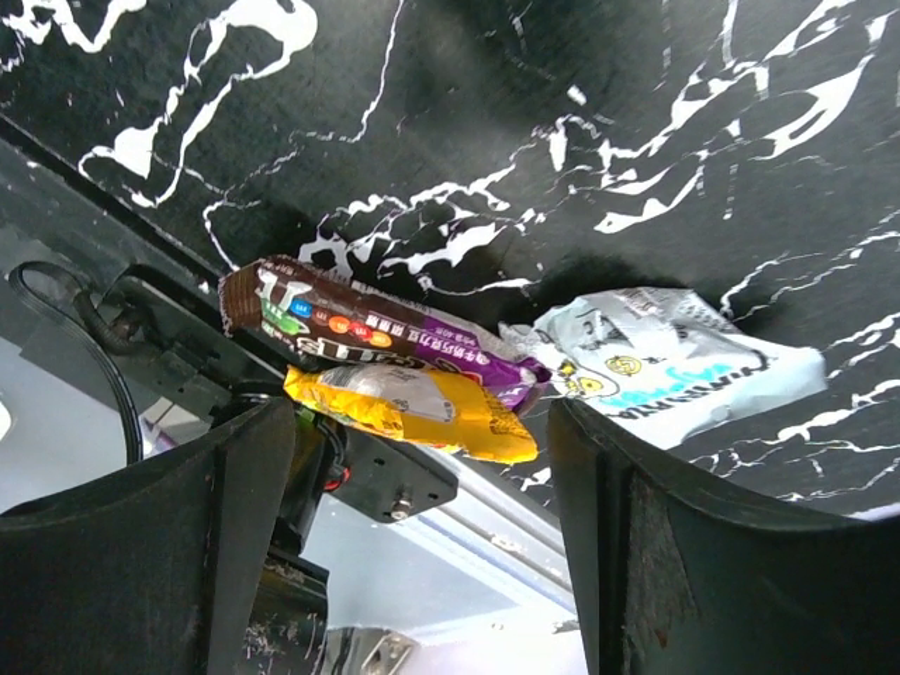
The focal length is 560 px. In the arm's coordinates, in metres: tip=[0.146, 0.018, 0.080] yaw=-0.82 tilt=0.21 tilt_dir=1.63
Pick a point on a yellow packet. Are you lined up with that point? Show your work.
Yellow packet: pixel (401, 404)
Going straight down, the gripper lands at: (457, 255)
Gap right in the image ≈ -0.009 m
Gap up in the image ≈ -0.017 m
Image right, in the arm's axes = (cos(yaw), sin(yaw)) = (cos(-0.82), sin(-0.82)) = (0.682, -0.731)
Image up, in the arm's axes = (-sin(yaw), cos(yaw)) = (0.731, 0.682)
Move = gap right × image right + gap up × image up = -0.009 × (0.682, -0.731) + (-0.017) × (0.731, 0.682) = (-0.019, -0.005) m
Goal = tip + move = (0.146, 0.018) + (-0.019, -0.005) = (0.127, 0.013) m
Length of the move = √((-0.019)² + (-0.005)²) = 0.01965 m
Lined up (within 0.02 m)? 0.01965 < 0.02, so yes
